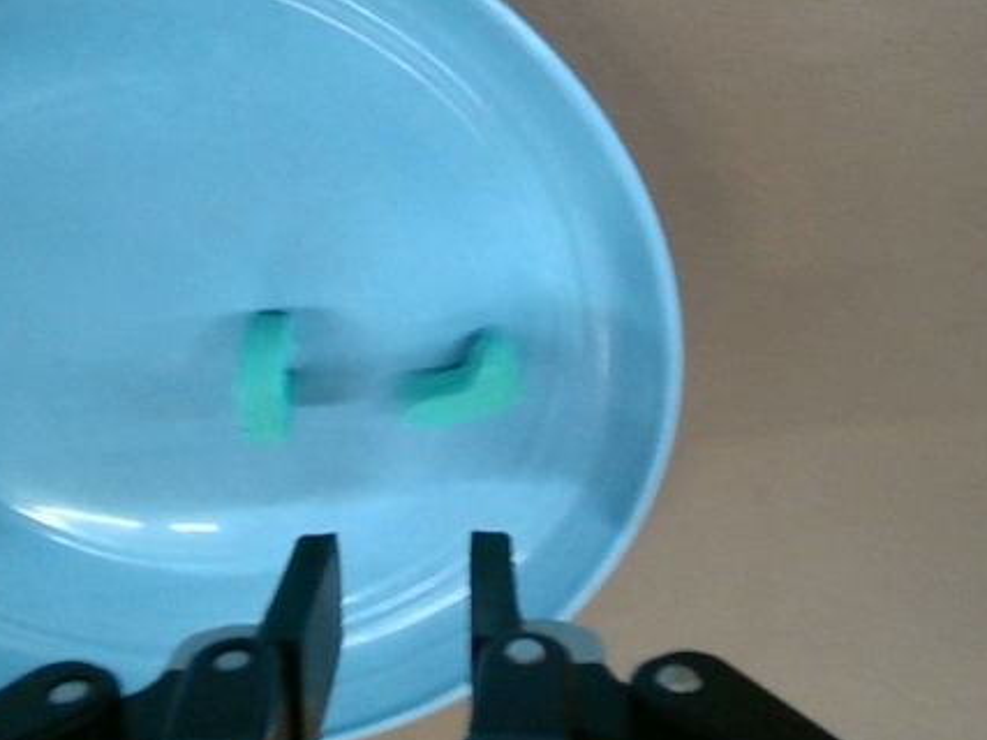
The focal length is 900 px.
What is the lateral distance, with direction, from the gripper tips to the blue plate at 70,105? 5.8 cm to the left, approximately.
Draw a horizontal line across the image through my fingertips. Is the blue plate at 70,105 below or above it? In the image, the blue plate at 70,105 is above the fingertips.
